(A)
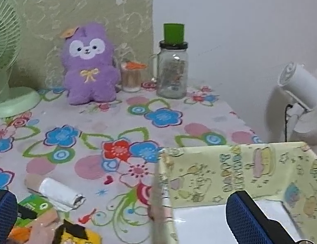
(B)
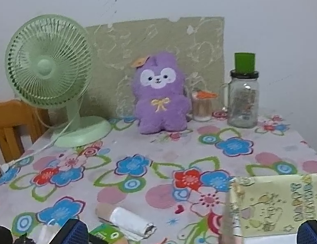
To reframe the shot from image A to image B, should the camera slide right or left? left
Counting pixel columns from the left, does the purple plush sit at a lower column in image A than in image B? yes
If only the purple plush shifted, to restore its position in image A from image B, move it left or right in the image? left
